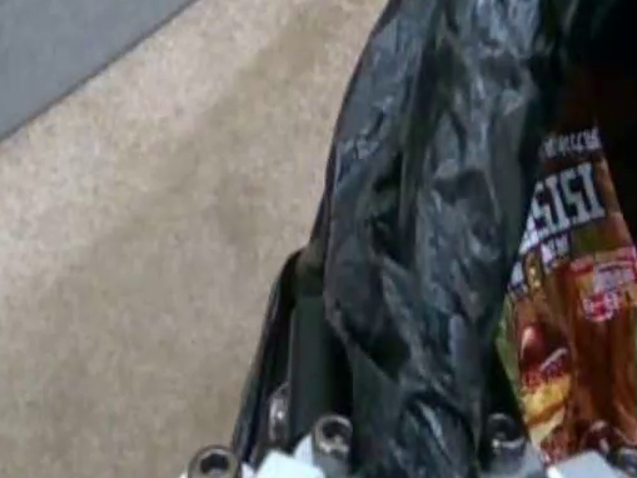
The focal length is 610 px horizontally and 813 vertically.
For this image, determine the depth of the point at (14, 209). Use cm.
48.6
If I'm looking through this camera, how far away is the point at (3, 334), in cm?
44.0
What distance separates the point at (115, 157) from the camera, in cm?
52.5
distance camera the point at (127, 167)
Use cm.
52.2
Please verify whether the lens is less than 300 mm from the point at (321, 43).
no
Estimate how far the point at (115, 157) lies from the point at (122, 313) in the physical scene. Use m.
0.115
